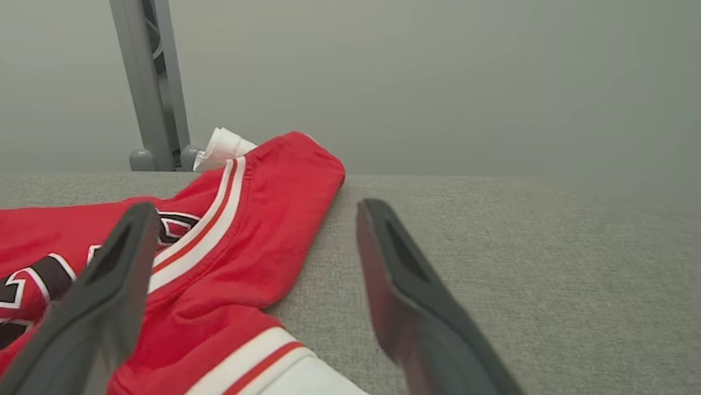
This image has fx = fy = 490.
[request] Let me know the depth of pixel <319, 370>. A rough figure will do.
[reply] 19 cm
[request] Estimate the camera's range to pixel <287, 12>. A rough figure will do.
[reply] 58 cm
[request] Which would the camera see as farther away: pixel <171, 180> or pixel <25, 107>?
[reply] Pixel <25, 107>
